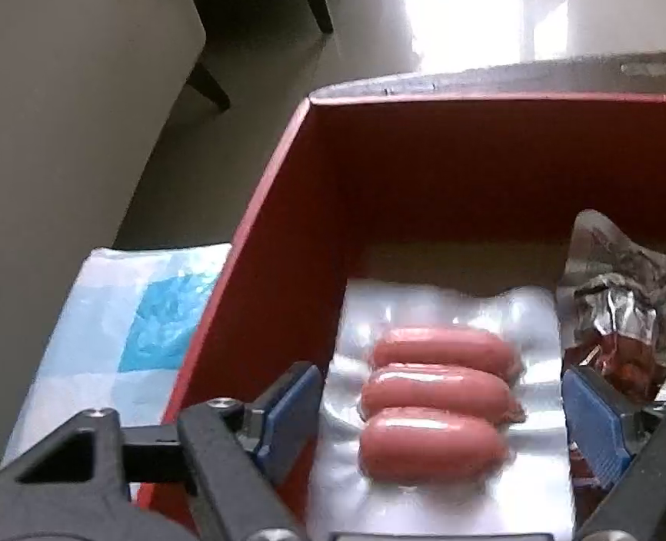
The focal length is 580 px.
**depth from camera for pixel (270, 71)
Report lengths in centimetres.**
about 80.4 centimetres

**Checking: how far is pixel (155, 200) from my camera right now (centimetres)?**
about 68.9 centimetres

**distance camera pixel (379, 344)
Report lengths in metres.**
about 0.150 metres

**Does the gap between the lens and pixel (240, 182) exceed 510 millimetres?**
yes

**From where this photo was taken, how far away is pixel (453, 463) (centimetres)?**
about 12.8 centimetres

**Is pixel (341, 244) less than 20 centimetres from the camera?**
no

